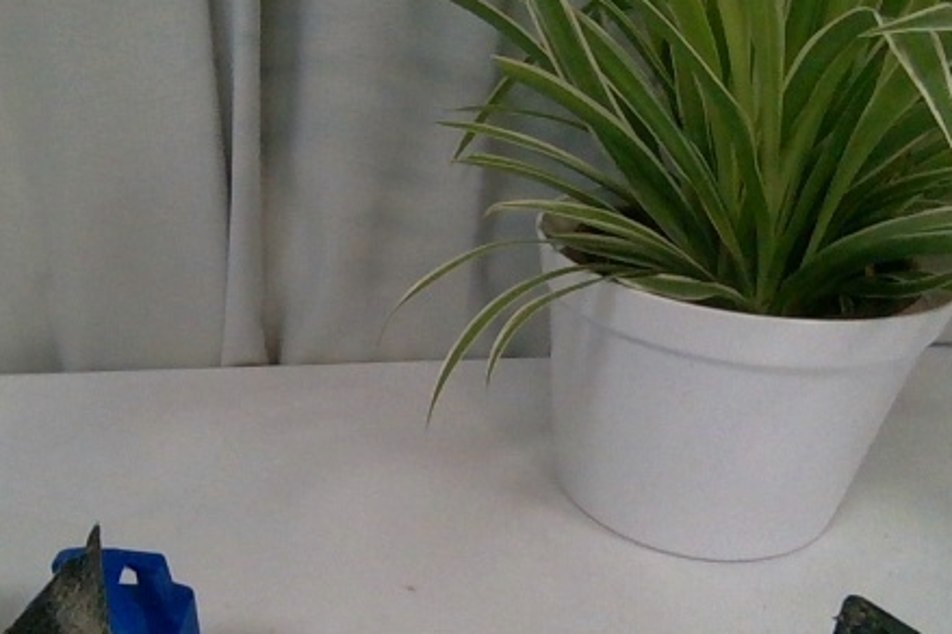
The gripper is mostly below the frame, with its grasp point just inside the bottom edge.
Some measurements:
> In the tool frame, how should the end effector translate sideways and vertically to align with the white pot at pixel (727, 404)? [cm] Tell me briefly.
Go 13.0 centimetres right and 9.9 centimetres down.
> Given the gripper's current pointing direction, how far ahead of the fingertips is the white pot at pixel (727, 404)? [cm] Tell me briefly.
That'd be 22.9 centimetres.
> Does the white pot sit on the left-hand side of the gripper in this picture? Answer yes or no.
No.
